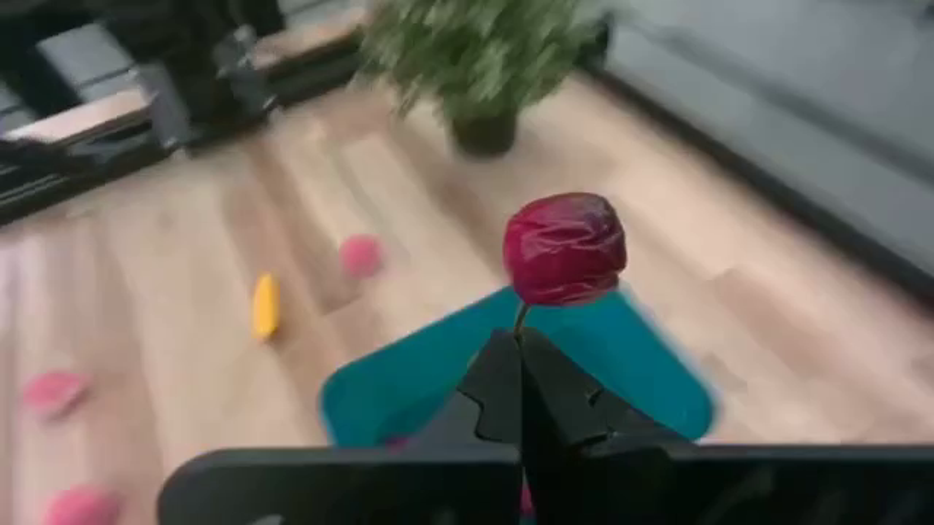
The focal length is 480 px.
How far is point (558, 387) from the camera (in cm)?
7.5
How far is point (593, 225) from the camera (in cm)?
9.8
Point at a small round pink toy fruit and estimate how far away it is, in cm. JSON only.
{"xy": [361, 254], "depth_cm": 38.3}
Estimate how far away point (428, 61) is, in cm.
33.4
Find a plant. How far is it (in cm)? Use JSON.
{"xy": [482, 53], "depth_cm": 32.2}
